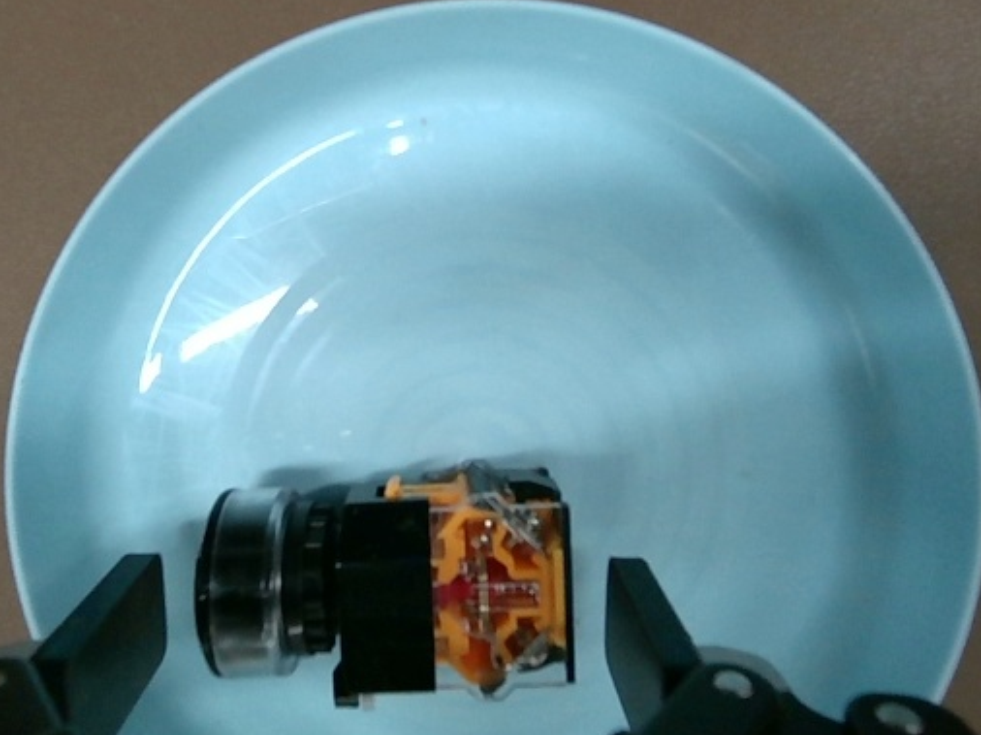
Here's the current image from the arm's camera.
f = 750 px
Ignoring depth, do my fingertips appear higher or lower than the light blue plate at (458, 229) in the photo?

Lower.

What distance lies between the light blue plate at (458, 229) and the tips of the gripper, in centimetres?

8.2 centimetres.

